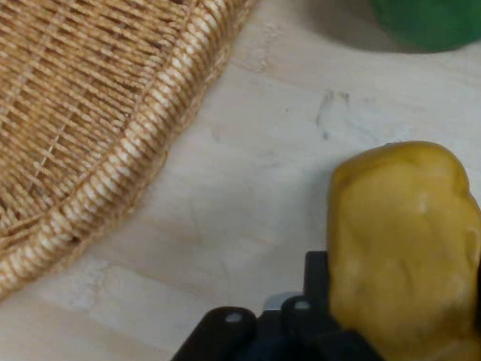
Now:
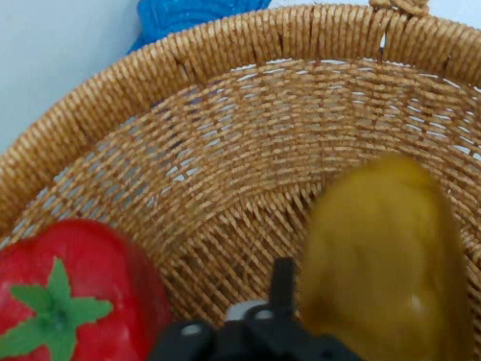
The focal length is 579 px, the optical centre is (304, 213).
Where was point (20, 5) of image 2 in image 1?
out of view
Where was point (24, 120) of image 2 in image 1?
out of view
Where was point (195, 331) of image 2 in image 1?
on the gripper
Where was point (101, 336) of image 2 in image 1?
out of view
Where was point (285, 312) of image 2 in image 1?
on the gripper
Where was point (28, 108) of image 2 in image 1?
out of view
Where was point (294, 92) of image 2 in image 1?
out of view
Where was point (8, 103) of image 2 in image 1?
out of view
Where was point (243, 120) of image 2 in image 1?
out of view
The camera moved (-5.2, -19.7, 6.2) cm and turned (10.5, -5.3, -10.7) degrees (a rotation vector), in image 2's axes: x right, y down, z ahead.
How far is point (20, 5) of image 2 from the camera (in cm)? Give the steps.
Match in image 1: out of view, so can't triangulate
Estimated depth: about 35.6 cm
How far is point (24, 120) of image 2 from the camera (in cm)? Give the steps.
Match in image 1: out of view, so can't triangulate
Estimated depth: about 32.5 cm
